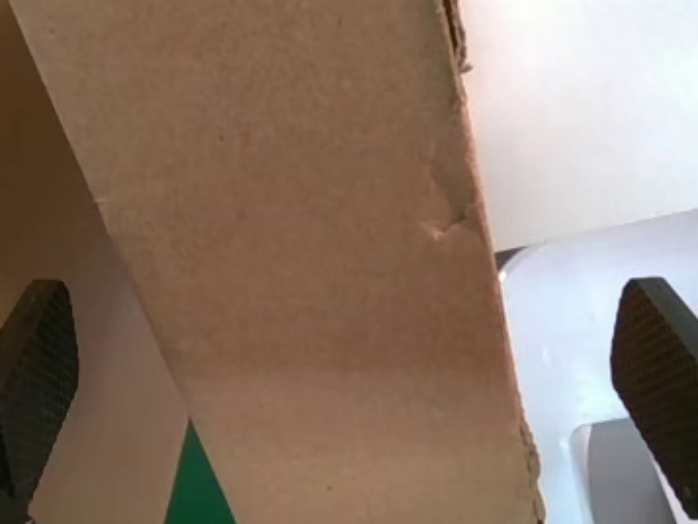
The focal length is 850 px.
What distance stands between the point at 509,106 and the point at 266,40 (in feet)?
0.877

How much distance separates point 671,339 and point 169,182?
8.2 centimetres

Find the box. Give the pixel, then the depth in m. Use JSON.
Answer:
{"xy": [290, 75], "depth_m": 0.109}

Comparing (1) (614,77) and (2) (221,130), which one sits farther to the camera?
(1) (614,77)

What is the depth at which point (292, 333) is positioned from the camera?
0.129 metres

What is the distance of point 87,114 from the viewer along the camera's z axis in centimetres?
11.0

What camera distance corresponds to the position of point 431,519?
0.491ft

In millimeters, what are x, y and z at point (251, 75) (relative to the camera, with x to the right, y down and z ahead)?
(-13, -24, 109)

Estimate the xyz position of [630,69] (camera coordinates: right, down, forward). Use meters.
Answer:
(0.113, -0.078, 0.353)

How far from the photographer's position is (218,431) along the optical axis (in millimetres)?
137

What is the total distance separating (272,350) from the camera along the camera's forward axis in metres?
0.130

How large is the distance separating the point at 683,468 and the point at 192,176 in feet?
0.283

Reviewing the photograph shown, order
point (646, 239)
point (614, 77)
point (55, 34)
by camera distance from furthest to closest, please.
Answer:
1. point (646, 239)
2. point (614, 77)
3. point (55, 34)

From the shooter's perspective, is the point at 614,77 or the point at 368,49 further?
the point at 614,77

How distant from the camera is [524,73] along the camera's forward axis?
1.160ft

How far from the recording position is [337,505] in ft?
0.483

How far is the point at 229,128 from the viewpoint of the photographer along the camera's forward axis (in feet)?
0.369
